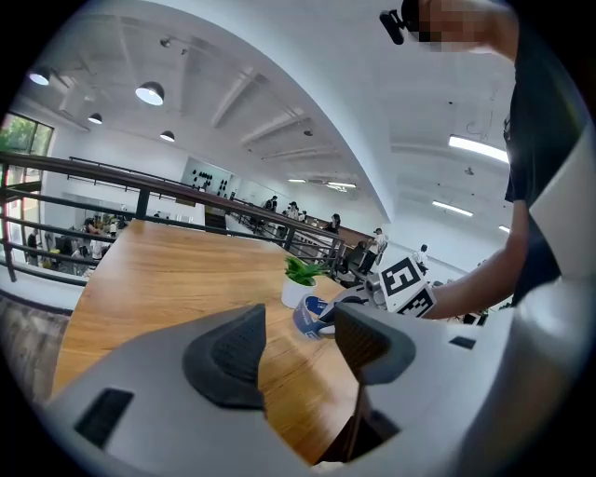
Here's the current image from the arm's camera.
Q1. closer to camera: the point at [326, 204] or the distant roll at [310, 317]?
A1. The distant roll at [310, 317].

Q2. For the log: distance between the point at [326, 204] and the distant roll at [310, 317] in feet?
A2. Approximately 19.1 feet.

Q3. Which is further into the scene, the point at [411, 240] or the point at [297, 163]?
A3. The point at [297, 163].

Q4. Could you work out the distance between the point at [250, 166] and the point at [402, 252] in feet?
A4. Approximately 22.6 feet.

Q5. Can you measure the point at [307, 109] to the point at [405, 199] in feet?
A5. Approximately 16.3 feet.

